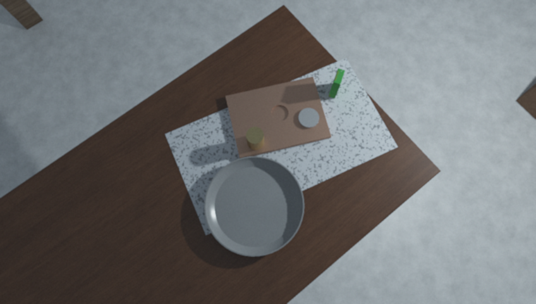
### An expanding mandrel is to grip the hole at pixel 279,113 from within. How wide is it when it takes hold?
approx. 3.8cm

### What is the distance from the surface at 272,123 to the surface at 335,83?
approx. 16.0cm

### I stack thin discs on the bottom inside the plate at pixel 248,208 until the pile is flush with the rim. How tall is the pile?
approx. 1.7cm

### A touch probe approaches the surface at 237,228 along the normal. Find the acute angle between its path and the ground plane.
approx. 90 deg

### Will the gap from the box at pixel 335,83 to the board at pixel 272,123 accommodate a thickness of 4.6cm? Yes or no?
no

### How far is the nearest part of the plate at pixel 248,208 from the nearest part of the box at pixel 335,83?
approx. 19.6cm

